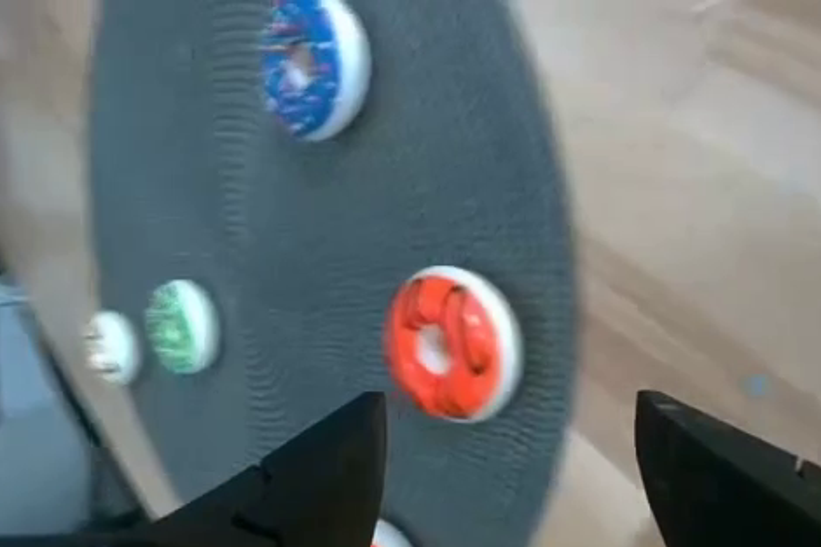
Must the end effector translate rightward to align with the donut at (x=451, y=331)? Format: JSON
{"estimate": false}

By how much should the gripper move forward to bring its tips level with the donut at (x=451, y=331)? Use m. Format: JSON
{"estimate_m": 0.065}

